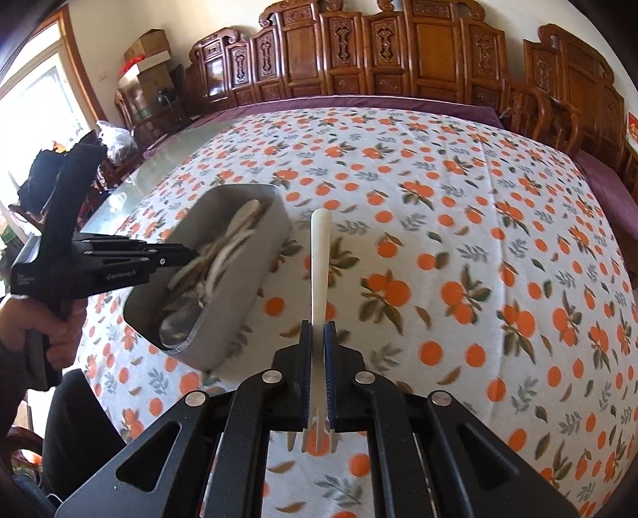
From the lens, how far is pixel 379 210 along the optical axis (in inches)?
11.32

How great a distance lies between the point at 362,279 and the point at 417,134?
356 millimetres

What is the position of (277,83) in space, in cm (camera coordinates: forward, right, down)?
(113.3, -23.6, -109.9)

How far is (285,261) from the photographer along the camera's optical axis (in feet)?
0.87

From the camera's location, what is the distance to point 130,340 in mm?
238

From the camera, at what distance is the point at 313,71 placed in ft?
3.33

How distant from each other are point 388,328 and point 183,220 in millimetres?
261

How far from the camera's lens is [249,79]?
3.848 ft

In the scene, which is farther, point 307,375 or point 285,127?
point 285,127

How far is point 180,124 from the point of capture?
1.42 meters

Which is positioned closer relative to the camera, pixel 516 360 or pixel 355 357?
pixel 355 357

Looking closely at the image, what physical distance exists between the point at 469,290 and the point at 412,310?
64 millimetres

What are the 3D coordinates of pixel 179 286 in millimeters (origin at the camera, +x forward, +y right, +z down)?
(267, -169, 21)

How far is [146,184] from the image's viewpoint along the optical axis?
1.784 ft

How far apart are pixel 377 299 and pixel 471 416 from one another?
16.5 centimetres

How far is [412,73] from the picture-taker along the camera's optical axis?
82.1 centimetres

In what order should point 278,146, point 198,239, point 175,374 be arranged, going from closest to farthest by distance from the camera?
point 175,374 < point 198,239 < point 278,146
